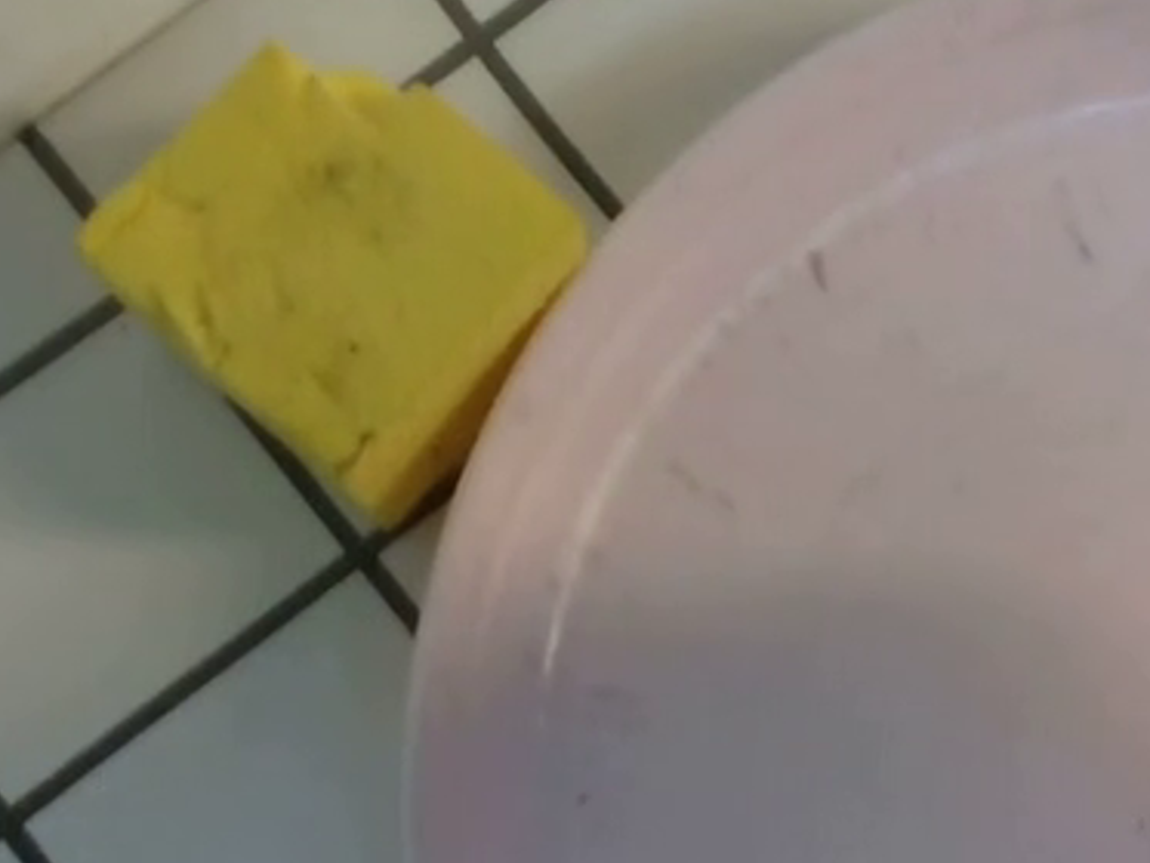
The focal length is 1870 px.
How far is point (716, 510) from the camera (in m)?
0.21
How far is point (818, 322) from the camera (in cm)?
21.6
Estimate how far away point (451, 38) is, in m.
0.23
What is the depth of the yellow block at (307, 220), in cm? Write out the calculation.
Real span ≈ 4.3 cm
Edges: (191, 120), (497, 384)
Apparent span = √((497 − 191)² + (384 − 120)²) = 404 px
Distance from the camera = focal length × real span ÷ apparent span = 1870 × 4.3 ÷ 404 = 19.9 cm
